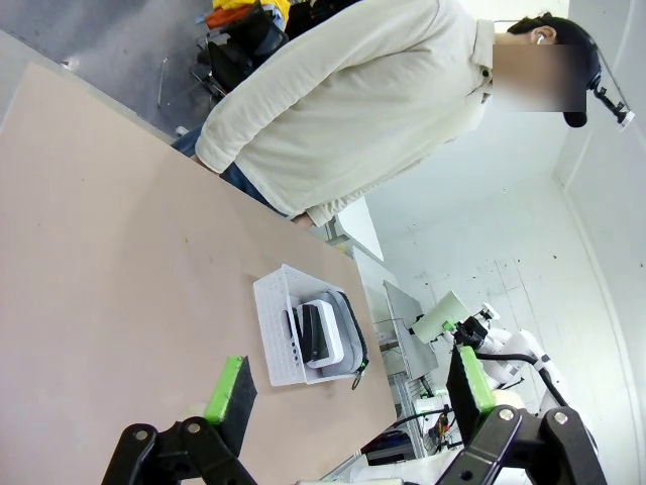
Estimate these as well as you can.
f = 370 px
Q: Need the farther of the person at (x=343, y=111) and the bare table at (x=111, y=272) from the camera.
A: person
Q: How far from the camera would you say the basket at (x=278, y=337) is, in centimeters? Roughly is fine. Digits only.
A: 61
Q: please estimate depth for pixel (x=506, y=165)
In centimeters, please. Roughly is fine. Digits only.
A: 340
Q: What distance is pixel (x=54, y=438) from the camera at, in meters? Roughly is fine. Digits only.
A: 0.24
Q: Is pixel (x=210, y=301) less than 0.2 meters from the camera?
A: No.
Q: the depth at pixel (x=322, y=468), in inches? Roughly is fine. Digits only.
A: 24
